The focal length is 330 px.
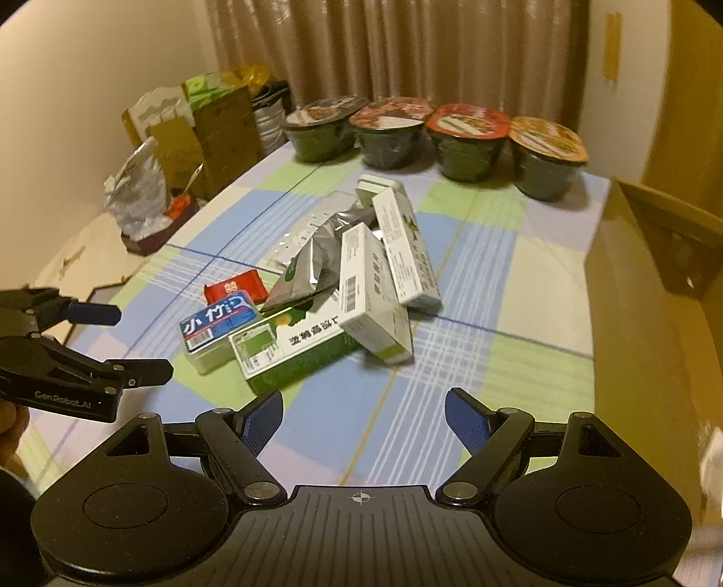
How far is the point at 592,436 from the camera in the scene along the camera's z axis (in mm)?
71

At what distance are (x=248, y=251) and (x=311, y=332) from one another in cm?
20.0

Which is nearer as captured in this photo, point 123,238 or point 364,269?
point 364,269

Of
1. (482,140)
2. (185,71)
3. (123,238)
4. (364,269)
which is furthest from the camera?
(185,71)

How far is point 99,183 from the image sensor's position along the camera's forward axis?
3.938ft

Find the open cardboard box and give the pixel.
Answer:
(654, 316)

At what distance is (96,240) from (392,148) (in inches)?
51.77

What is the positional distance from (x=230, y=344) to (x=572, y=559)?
1.009ft

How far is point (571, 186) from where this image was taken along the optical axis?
1.568 feet

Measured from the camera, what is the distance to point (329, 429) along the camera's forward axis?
0.259 metres

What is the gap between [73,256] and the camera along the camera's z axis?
105.3cm

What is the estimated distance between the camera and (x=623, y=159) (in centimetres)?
56.4

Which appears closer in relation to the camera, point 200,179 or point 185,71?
point 200,179

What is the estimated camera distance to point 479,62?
3.436 feet

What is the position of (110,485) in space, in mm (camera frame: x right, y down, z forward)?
(-50, 35, 48)

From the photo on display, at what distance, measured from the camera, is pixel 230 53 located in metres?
1.359

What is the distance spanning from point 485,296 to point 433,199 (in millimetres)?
199

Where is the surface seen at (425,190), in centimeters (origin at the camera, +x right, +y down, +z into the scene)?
(10.0, -18.7, 48.6)
